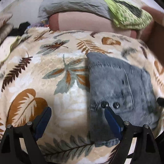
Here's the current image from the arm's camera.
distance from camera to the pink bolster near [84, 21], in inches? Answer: approx. 18.2 inches
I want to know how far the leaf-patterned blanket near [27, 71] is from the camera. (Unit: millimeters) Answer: approx. 217 millimeters
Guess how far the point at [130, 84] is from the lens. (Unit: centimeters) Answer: approx. 15.5 centimeters
